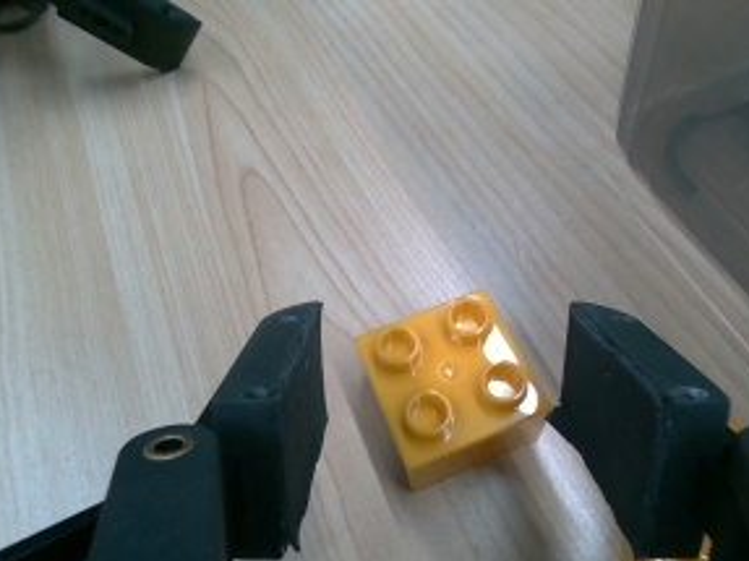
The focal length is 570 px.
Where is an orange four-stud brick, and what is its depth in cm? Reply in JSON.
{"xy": [452, 384], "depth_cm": 11.5}
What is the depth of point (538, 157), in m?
0.171
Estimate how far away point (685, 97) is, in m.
0.131
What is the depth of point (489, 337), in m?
0.120
